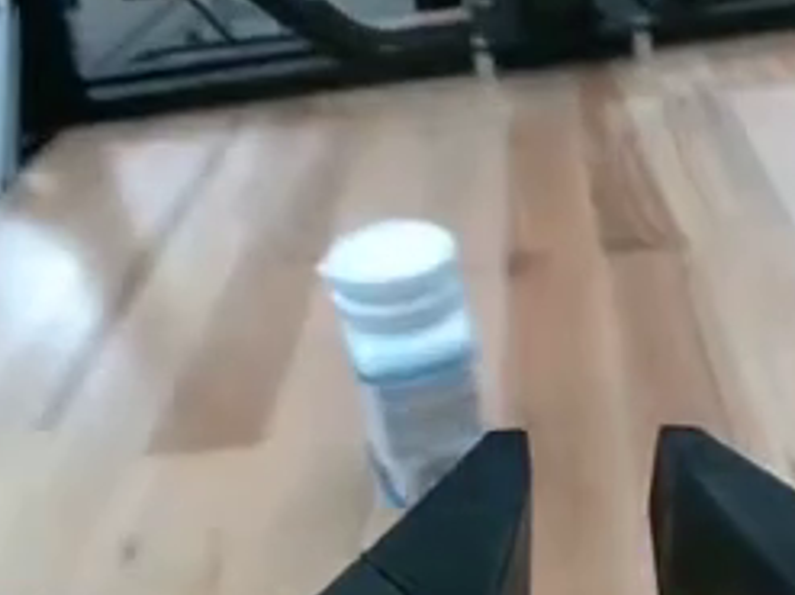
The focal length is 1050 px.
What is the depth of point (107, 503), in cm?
36.2
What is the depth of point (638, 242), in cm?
47.3
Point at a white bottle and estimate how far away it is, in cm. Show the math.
Location: (403, 355)
Endpoints: (356, 374), (474, 342)
Span in the image = sqrt((474 - 356)^2 + (374 - 342)^2) = 122 px
Physical span ≈ 3.6 cm
Depth = focal length * physical span / span in the image = 1050 * 3.6 / 122 = 31.0 cm
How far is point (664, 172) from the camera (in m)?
0.54
